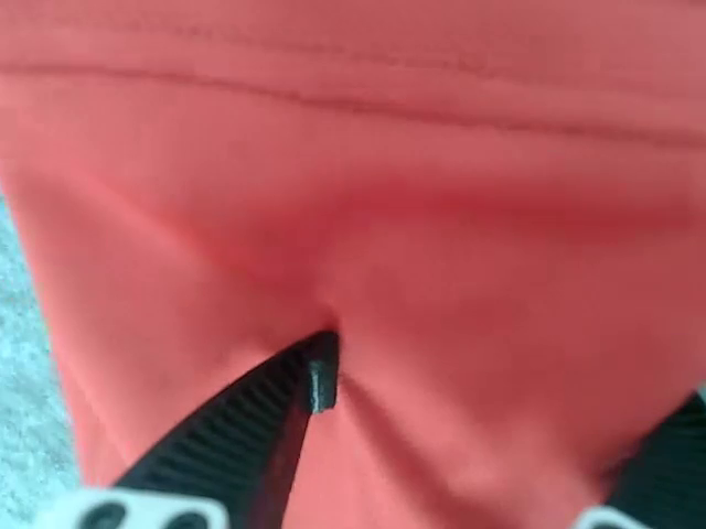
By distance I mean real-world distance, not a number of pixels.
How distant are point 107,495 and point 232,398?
0.03 meters

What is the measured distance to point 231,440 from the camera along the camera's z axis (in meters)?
0.09

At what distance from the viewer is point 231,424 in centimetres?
9.5

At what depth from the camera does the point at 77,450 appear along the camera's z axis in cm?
14.0

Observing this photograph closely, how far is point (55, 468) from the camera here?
14.5cm

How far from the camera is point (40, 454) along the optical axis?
144mm

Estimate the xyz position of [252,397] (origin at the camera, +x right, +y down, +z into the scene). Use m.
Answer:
(-0.023, 0.028, 0.104)

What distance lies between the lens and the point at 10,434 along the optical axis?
14.3 centimetres

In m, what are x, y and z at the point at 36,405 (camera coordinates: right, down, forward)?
(-0.091, 0.039, 0.138)

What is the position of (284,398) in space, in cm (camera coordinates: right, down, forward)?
(-1.7, 2.8, 10.5)

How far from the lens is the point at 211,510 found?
2.94 inches

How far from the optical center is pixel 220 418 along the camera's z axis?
0.315 feet

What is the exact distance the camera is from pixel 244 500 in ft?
0.26
